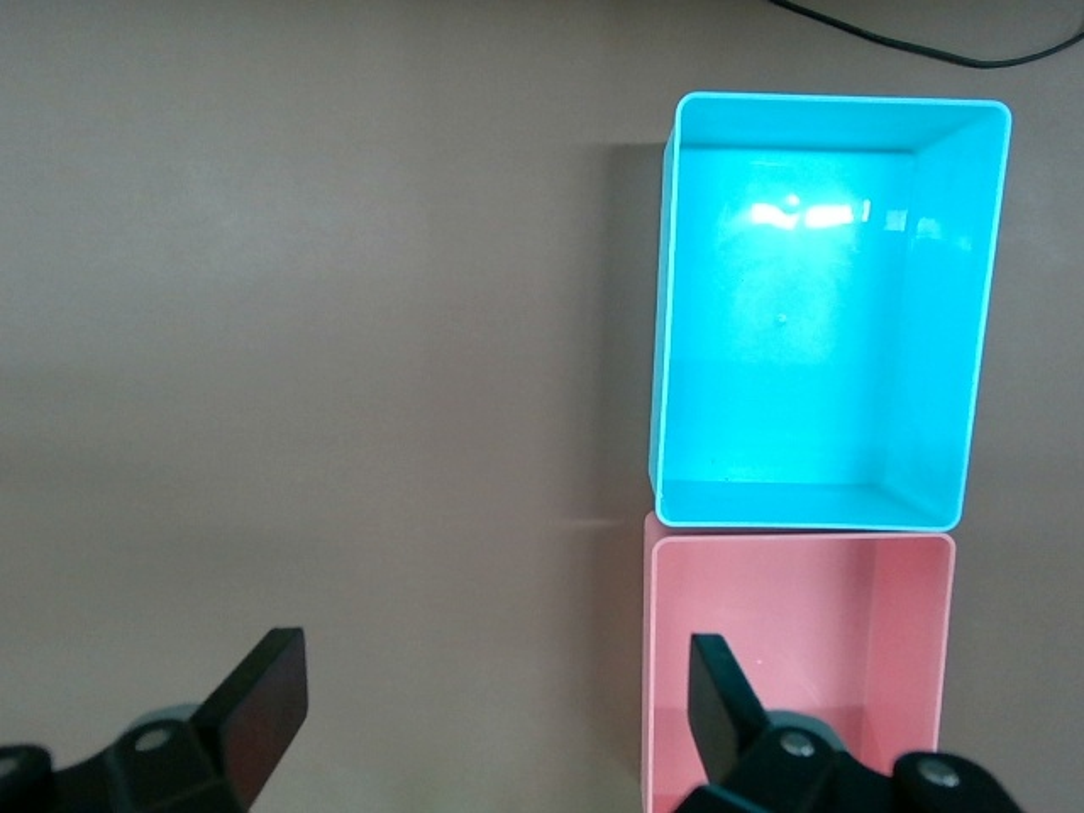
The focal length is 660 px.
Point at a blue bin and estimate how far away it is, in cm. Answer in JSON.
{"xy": [825, 244], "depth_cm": 57.9}
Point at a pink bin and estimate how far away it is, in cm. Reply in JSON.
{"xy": [834, 619], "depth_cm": 62.8}
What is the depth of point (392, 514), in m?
0.611
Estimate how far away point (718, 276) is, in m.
0.583
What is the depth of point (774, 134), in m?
0.535
